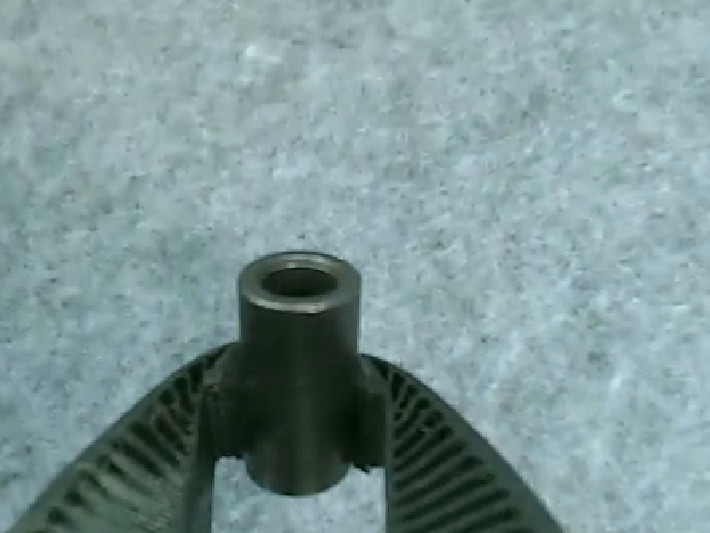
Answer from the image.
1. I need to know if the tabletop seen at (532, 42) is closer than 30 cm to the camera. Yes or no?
yes
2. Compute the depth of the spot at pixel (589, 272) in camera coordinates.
15.3 cm
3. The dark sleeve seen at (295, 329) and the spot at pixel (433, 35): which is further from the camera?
the spot at pixel (433, 35)
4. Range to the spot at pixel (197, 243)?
16.6 cm
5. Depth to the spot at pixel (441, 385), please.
15.5 cm
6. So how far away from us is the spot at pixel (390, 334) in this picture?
15.7 cm
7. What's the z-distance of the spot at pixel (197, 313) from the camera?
16.4 cm
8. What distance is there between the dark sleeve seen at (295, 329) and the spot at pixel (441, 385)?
5.9 cm
